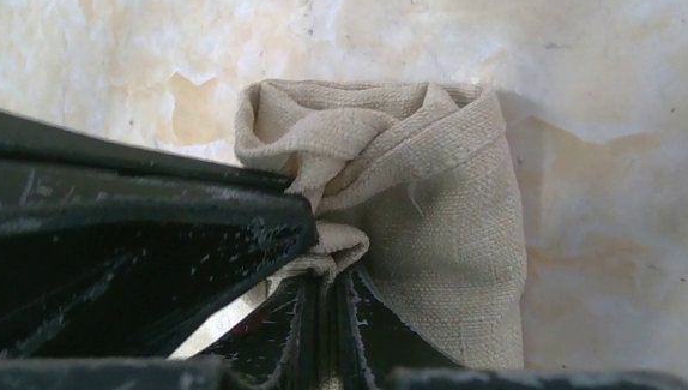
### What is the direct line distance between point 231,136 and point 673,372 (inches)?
6.0 inches.

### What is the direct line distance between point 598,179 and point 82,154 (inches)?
4.2 inches.

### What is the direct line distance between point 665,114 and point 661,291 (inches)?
1.5 inches.

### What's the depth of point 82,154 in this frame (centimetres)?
8.1 centimetres.

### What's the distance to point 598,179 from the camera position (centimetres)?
11.7 centimetres.

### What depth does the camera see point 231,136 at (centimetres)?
19.4 centimetres.

